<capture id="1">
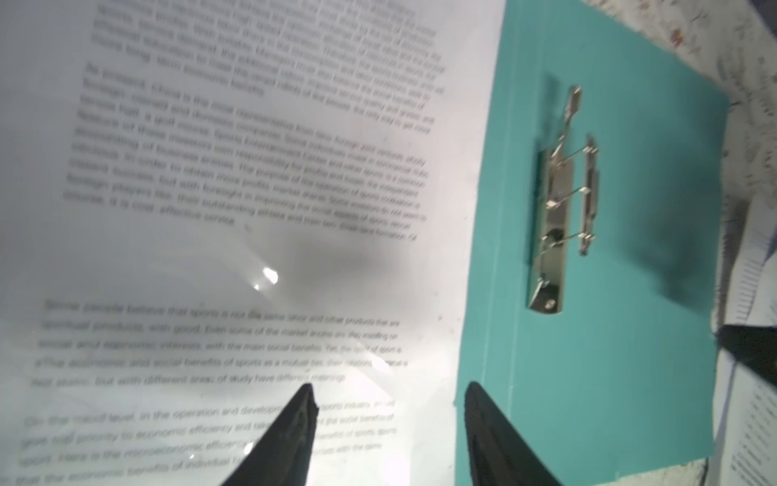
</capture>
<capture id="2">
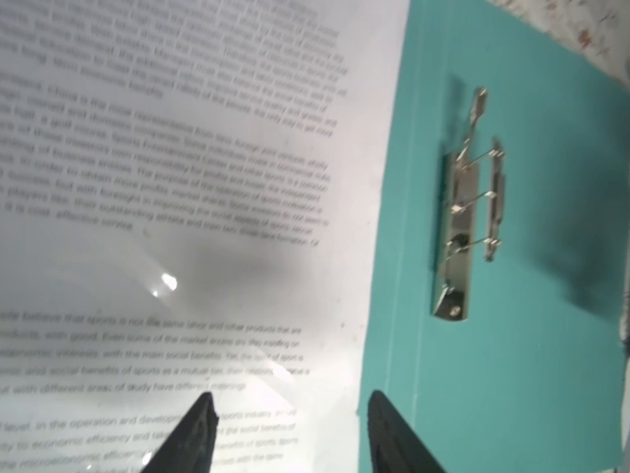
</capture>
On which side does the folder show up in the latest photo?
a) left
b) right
b)
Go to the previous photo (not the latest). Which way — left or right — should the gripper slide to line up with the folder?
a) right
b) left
a)
